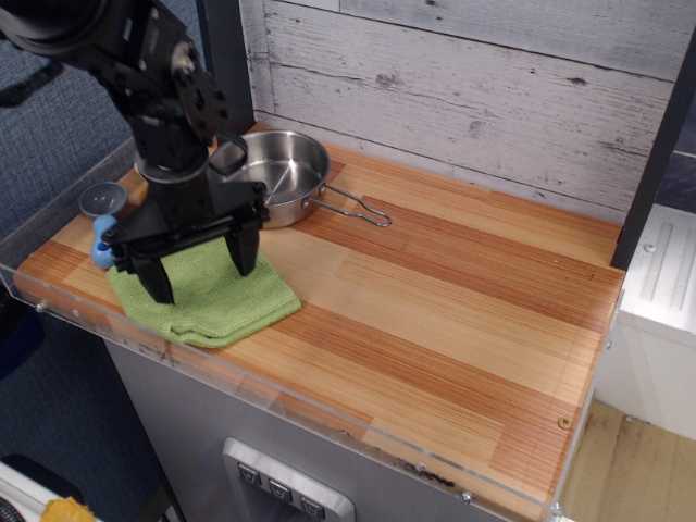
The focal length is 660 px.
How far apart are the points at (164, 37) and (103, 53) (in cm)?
3.5
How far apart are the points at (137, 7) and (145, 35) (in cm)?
1.3
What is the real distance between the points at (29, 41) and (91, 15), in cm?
2.5
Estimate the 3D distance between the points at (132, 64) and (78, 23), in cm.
3.7
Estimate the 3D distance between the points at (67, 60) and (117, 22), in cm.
3.5
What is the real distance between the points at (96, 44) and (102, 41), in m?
0.003
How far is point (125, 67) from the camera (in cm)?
27.4
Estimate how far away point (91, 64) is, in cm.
28.3
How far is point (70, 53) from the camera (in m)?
0.27
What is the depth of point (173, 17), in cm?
29.9
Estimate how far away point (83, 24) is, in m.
0.24
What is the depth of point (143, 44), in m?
0.28
